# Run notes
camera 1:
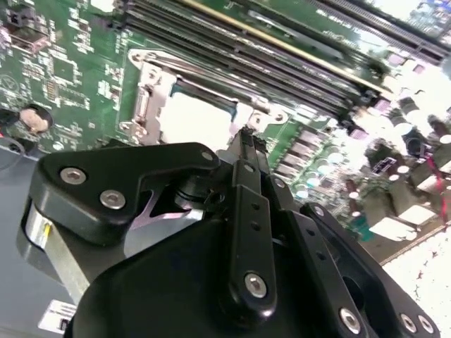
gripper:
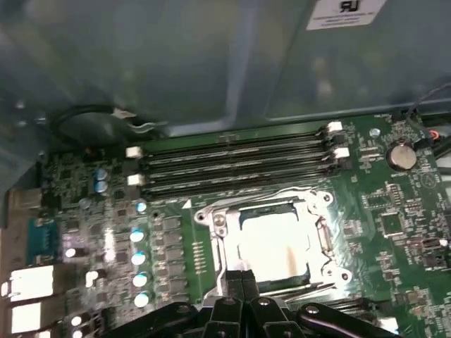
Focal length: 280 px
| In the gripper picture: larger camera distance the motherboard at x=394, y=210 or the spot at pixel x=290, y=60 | the motherboard at x=394, y=210 |
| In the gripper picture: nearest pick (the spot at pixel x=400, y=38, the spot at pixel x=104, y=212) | the spot at pixel x=400, y=38 |
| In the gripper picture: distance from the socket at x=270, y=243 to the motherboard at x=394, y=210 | 10 cm |
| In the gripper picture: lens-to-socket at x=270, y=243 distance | 19 cm |
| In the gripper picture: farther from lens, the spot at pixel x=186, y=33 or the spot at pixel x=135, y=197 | the spot at pixel x=135, y=197 |
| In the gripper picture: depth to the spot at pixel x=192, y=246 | 20 cm |
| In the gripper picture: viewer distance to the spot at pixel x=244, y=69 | 15 cm |
